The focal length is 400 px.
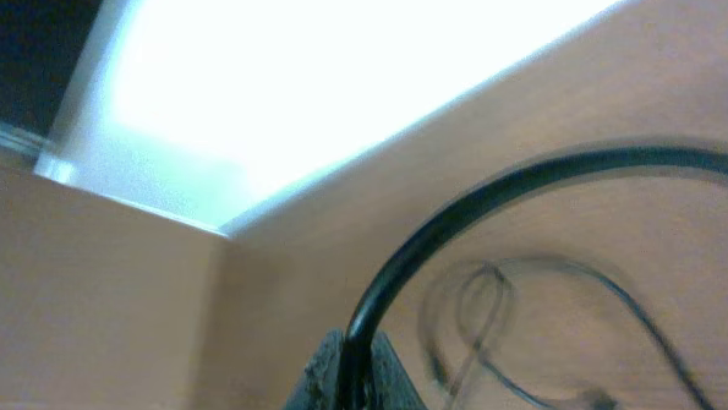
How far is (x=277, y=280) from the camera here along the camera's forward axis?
738mm

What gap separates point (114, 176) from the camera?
79.6 centimetres

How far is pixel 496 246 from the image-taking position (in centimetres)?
43.0

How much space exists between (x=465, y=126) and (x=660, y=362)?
1.092 ft

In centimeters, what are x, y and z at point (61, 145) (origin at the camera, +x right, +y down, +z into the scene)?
(-55.8, -11.1, 72.2)

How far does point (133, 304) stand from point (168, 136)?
0.367m

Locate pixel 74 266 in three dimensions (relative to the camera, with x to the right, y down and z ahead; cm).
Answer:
(-55.5, 11.7, 75.0)

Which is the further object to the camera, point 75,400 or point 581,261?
point 75,400

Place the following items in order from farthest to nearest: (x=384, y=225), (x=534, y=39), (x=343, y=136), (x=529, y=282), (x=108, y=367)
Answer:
(x=108, y=367)
(x=343, y=136)
(x=384, y=225)
(x=534, y=39)
(x=529, y=282)

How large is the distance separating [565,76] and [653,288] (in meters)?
0.245

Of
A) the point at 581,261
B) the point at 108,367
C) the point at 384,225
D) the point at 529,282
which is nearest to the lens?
the point at 581,261

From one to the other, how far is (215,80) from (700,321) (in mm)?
593

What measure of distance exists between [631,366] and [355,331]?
1.053ft

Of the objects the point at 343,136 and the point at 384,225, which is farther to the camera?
the point at 343,136

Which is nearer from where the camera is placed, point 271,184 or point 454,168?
point 454,168

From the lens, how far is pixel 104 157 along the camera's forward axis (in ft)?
2.422

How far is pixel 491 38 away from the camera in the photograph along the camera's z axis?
0.488 meters

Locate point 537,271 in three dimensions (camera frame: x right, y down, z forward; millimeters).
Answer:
(169, 64, 388)

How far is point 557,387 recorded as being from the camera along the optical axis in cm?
33.8

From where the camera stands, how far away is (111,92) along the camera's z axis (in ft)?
1.943

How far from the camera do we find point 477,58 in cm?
51.4

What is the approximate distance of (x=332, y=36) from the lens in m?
0.493

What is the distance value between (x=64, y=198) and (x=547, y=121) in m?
0.873
